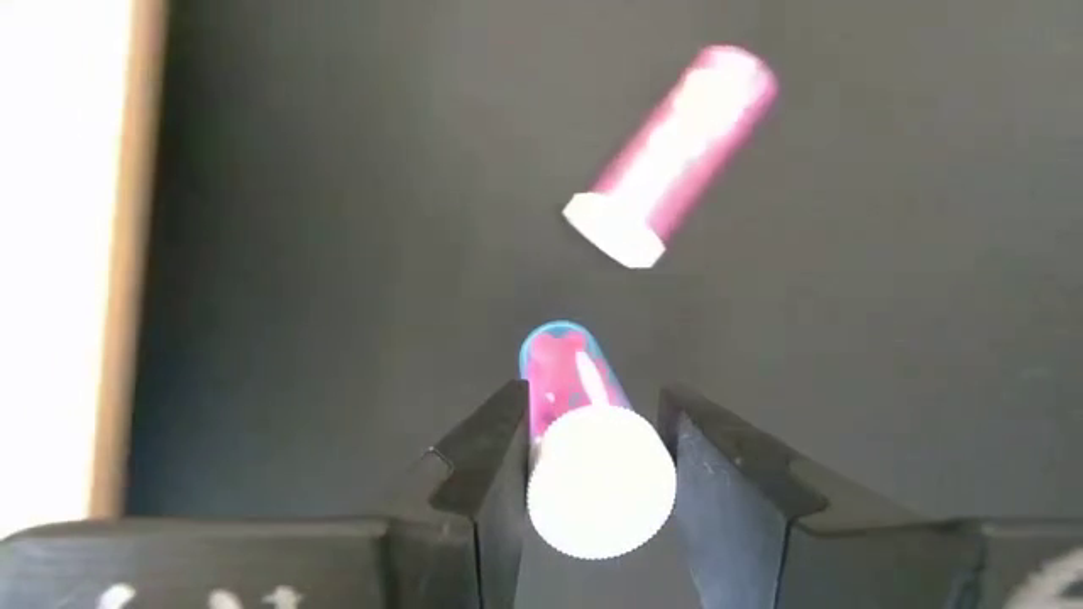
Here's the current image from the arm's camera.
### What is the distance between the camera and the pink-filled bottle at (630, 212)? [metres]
0.152 m.

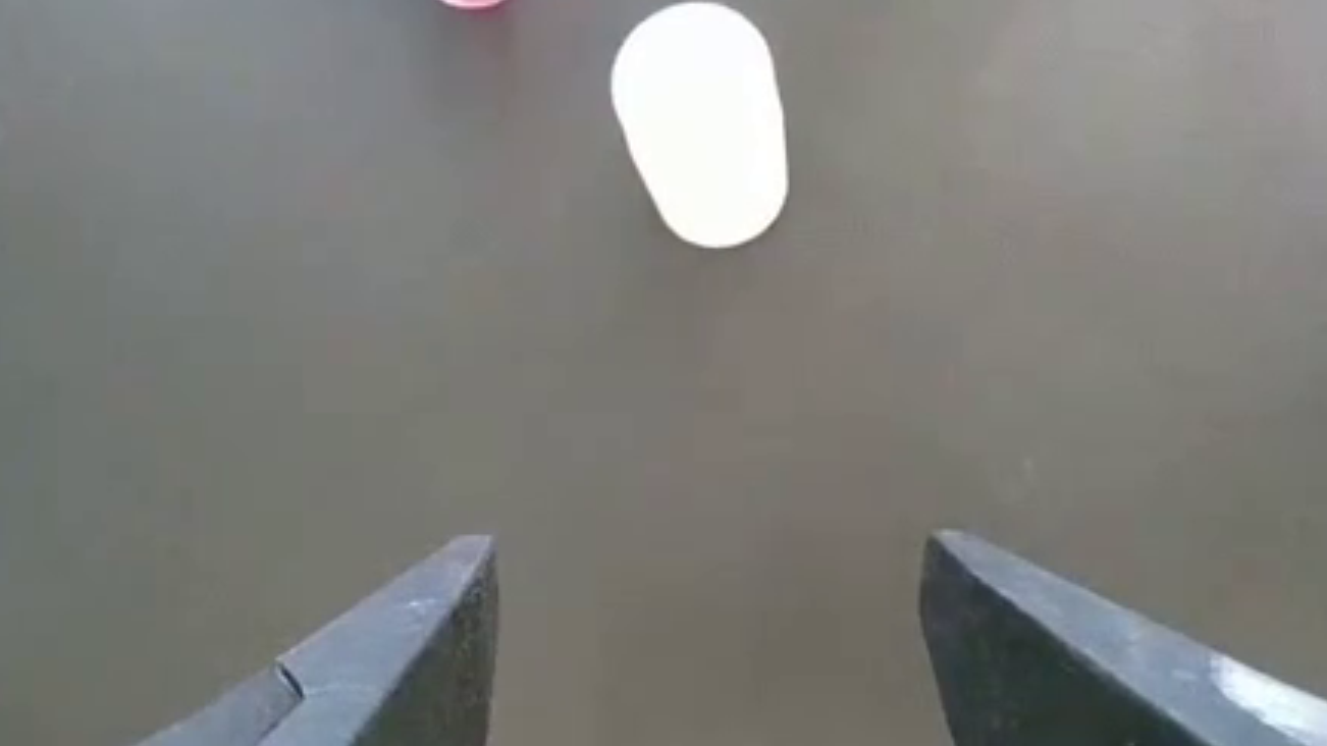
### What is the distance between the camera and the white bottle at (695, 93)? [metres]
0.192 m.

